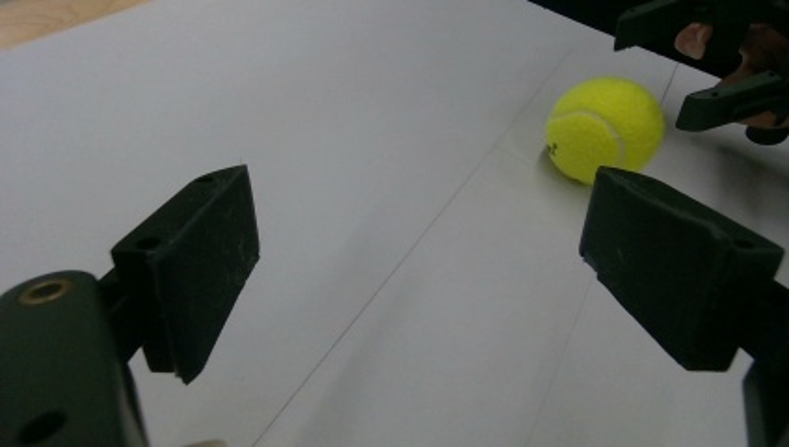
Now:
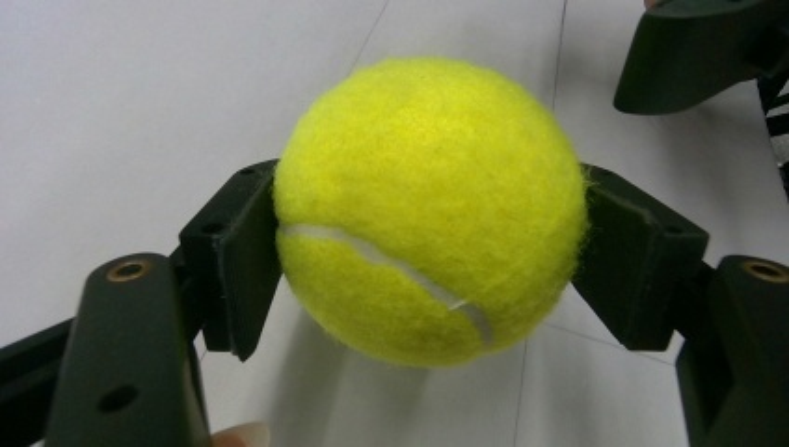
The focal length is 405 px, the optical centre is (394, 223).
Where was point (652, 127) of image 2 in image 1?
[709, 160]
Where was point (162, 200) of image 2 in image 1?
[449, 121]
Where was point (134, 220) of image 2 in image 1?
[438, 125]
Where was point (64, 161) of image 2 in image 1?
[407, 96]
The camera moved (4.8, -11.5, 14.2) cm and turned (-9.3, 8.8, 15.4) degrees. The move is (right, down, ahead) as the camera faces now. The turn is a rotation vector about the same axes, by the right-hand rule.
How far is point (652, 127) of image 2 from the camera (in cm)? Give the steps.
Match in image 1: (709, 160)
Lens distortion: small
Without the rotation = (709, 160) rotated by (9.3, -8.8, -15.4) degrees = (599, 29)
Disparity in y = 29 − 127 = -98 px
Pixels from centre = 29 − 223 = -194 px
Depth = (focal length × move down − pixels from centre × move ahead) / disparity = (405 × (-11.5) − (-194) × 14.2) / (-98) = (-4657.5 − (-2754.8)) / (-98) = -1902.7 / (-98) = 19.4 cm
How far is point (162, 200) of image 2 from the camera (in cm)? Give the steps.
Match in image 1: (449, 121)
Lens distortion: small
Without the rotation = (449, 121) rotated by (9.3, -8.8, -15.4) degrees = (349, 45)
Disparity in x = 349 − 162 = 187 px
Pixels from centre = 349 − 394 = -45 px
Depth = (focal length × move right − pixels from centre × move ahead) / disparity = (405 × 4.8 − (-45) × 14.2) / 187 = (1944 − (-639)) / 187 = 2583 / 187 = 13.8 cm
